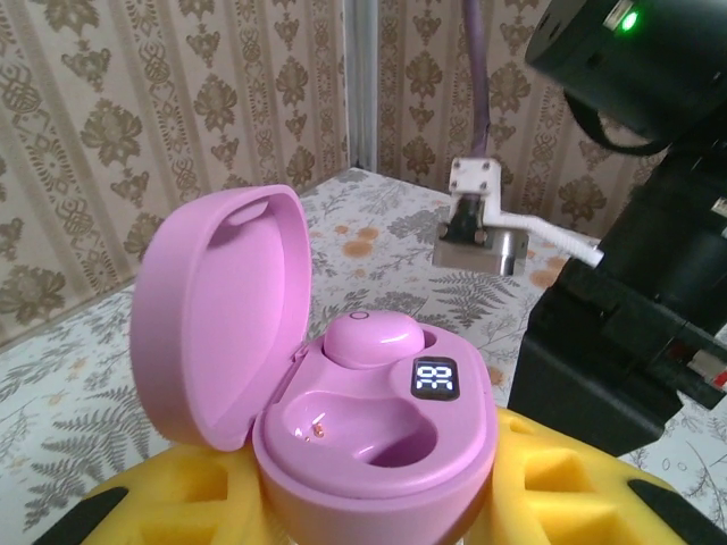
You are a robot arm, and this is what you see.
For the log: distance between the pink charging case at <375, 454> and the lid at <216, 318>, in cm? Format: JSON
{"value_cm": 3.6}

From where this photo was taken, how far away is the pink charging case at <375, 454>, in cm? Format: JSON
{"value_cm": 7.2}

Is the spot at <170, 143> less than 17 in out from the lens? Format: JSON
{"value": false}

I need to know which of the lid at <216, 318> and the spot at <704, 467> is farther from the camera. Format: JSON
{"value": "spot at <704, 467>"}

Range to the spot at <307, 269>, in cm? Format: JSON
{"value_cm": 10.6}

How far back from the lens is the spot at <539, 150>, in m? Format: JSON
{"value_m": 0.655}

